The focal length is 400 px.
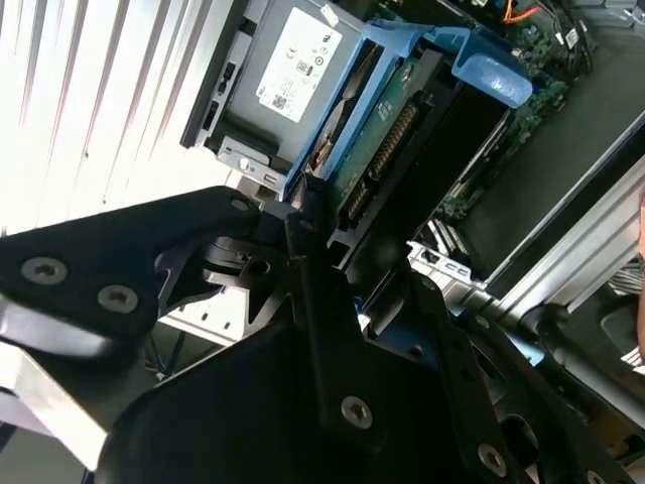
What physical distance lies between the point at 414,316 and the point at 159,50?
18.77 inches

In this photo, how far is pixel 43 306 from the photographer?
0.062 meters

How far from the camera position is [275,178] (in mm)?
360

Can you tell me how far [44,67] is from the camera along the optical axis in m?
0.471

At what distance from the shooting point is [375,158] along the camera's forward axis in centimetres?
12.5

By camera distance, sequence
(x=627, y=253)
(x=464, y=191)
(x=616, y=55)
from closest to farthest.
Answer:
(x=616, y=55)
(x=464, y=191)
(x=627, y=253)

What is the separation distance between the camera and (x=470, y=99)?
10.7cm

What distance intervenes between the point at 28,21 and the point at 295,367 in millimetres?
562

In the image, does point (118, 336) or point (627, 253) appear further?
point (627, 253)

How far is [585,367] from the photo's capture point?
599 mm

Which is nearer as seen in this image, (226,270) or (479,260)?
(226,270)

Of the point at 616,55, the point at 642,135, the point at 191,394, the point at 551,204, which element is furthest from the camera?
the point at 616,55

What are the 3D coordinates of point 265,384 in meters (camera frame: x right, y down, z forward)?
(-0.010, 0.025, 0.070)

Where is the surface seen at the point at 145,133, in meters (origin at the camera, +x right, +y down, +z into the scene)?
(-0.225, -0.137, 0.513)

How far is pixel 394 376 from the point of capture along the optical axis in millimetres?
84

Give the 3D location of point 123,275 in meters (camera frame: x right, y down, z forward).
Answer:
(-0.036, 0.007, 0.073)

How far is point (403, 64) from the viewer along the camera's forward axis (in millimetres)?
134

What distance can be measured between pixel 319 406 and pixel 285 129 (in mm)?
314

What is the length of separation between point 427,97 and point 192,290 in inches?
3.19

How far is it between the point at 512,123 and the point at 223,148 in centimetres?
35.3

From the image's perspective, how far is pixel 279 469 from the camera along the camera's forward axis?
2.29 inches

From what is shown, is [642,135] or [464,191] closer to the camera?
[642,135]
